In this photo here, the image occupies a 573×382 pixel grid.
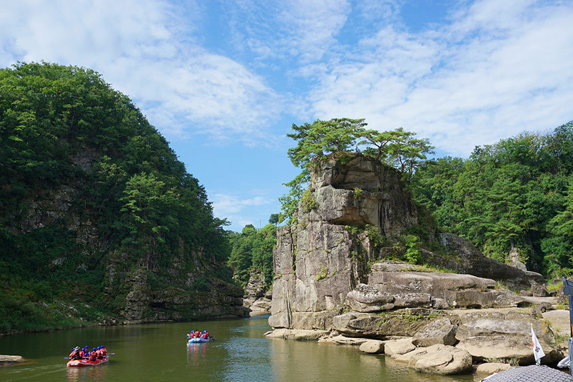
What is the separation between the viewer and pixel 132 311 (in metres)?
42.5

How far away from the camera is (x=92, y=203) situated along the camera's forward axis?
4672cm

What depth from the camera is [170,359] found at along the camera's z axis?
67.3 ft

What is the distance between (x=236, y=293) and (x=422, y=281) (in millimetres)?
36386

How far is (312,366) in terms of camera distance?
17609 mm

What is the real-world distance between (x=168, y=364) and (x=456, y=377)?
12.4 metres

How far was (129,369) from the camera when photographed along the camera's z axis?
57.9ft

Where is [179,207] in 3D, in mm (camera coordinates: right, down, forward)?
(-14504, 2259, 55531)

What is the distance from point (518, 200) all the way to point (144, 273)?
139 ft

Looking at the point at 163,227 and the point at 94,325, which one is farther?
the point at 163,227

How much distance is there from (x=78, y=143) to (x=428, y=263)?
41676 mm

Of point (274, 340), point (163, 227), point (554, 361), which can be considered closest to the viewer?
point (554, 361)

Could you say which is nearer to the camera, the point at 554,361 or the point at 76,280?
the point at 554,361

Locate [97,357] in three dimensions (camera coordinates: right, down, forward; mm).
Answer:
(-8737, 7705, 18938)

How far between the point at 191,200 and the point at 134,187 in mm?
15642

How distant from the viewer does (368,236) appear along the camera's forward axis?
94.0ft

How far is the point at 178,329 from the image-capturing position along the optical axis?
120 feet

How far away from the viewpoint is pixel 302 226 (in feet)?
100

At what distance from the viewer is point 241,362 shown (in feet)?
64.2

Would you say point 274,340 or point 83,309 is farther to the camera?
point 83,309

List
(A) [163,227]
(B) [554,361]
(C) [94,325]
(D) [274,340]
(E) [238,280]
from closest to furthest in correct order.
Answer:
(B) [554,361]
(D) [274,340]
(C) [94,325]
(A) [163,227]
(E) [238,280]

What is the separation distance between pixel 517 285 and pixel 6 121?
45803 millimetres

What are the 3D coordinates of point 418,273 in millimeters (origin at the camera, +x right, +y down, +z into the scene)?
(7904, 4923, 24594)
